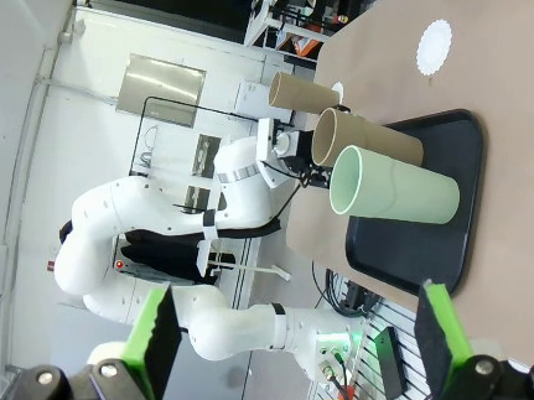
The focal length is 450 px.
Would a 20 cm slot accommodate the mint cup located at <373, 186> widthwise? Return JSON.
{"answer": true}

Could you work out the distance between the mint cup located at <373, 186> and the tray located at <403, 254>? (Unit: cm) No need to be exact. Return JSON.
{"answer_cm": 21}

Can you see whether the tray located at <403, 254> or the mint cup located at <373, 186> is farther from the camera? Return JSON.
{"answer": "tray"}

